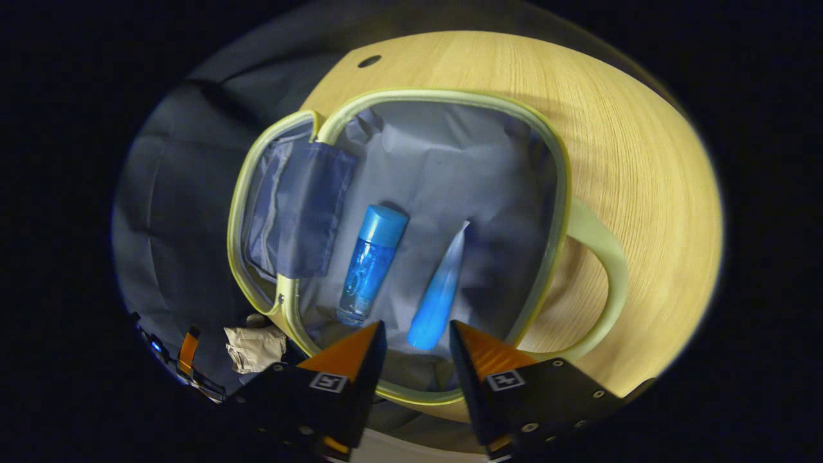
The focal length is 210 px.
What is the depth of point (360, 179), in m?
0.210
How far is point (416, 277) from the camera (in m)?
0.184
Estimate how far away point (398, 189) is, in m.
0.195
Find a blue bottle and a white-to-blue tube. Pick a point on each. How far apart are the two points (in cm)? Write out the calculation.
Blue bottle: pixel (371, 263), depth ≈ 18.0 cm
White-to-blue tube: pixel (440, 289), depth ≈ 15.4 cm
Gap in the image plane ≈ 6.2 cm
Depth gap = 18.0 - 15.4 = 2.6 cm
Distance = sqrt(gap in the image plane^2 + depth gap^2) = sqrt(6.2^2 + 2.6^2) = 6.7 cm
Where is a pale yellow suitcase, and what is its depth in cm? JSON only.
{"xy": [559, 193], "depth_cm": 9.5}
